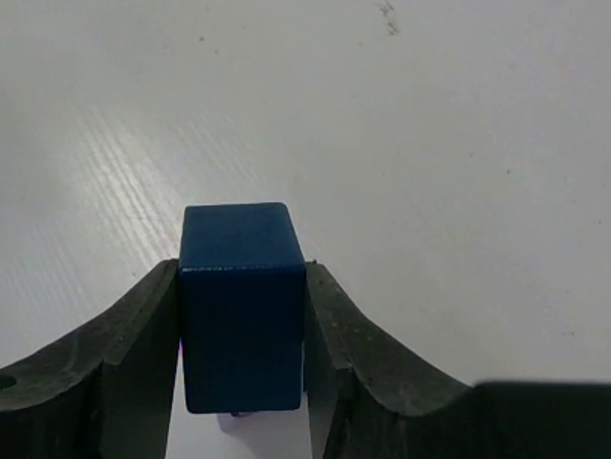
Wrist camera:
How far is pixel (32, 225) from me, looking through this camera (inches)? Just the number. 11.8
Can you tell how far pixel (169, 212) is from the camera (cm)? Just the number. 30.8
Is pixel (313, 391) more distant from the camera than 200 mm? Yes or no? No
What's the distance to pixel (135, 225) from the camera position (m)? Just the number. 0.305
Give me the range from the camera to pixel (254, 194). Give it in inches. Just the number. 12.4
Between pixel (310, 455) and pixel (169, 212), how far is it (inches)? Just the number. 5.4
